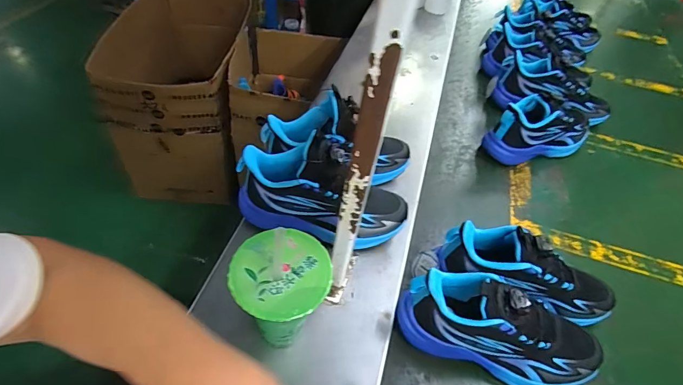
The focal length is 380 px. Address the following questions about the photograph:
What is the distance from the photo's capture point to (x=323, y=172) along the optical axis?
0.471m

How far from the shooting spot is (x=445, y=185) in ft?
2.205

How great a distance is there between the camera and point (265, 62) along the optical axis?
4.387ft

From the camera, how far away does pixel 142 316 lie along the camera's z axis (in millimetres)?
250

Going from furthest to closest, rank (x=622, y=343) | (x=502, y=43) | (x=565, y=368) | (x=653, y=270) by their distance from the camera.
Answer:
(x=502, y=43) > (x=653, y=270) > (x=622, y=343) > (x=565, y=368)

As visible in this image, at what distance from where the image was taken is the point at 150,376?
0.751ft

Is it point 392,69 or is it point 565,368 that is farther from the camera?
point 565,368

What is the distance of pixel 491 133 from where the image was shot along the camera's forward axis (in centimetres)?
71.1

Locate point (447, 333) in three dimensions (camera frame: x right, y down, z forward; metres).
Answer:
(0.119, 0.160, 0.432)

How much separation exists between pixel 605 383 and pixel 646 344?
3.97 inches

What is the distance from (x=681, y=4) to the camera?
4.384 ft

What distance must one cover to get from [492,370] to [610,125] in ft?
2.358

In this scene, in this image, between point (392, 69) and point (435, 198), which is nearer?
point (392, 69)

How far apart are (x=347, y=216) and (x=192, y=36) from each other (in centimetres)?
157.3

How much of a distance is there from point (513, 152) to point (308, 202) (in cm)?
42.3

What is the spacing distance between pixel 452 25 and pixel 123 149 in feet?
3.642

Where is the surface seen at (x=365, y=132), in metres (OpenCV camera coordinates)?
(0.018, -0.046, 0.294)

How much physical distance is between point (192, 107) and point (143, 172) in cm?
42.2

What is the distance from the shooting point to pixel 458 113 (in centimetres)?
81.1

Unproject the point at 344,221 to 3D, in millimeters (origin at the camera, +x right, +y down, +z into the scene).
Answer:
(2, 29, 378)

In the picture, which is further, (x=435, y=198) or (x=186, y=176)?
(x=186, y=176)

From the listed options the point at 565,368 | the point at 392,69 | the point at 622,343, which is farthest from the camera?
the point at 622,343

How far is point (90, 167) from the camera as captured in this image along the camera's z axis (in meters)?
1.778
